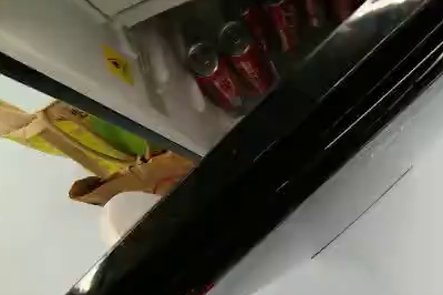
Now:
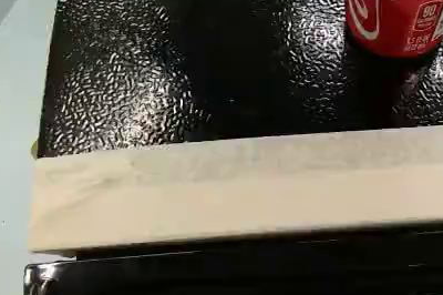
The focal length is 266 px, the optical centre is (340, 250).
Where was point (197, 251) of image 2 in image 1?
moved
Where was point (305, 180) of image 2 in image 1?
out of view
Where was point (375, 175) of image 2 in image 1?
out of view
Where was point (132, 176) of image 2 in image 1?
out of view
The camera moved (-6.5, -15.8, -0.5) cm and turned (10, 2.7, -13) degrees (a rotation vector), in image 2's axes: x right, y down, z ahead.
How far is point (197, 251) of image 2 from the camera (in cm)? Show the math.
Same point in image 1: it moved, so can't triangulate
Depth by eye ≈ 13.8 cm
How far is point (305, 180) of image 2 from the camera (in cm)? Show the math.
Same point in image 1: out of view, so can't triangulate
Depth by eye ≈ 13.3 cm
